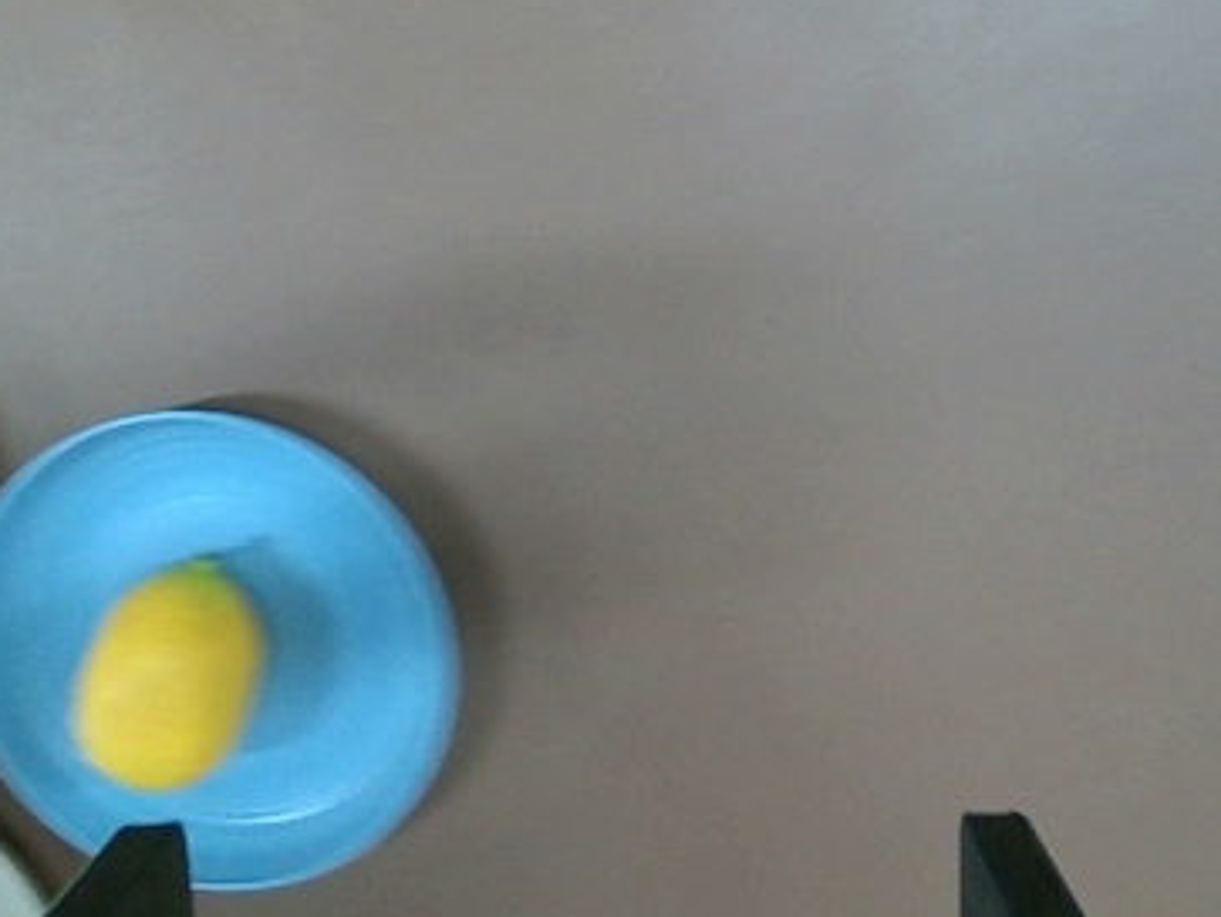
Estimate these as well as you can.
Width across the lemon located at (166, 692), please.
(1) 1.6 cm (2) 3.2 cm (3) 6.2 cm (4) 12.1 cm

3

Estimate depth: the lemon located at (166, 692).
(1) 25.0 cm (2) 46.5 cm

2

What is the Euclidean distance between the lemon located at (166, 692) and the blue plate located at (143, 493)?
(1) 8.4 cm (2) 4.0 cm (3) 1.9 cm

1

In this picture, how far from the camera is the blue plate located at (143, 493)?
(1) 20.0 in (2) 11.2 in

1

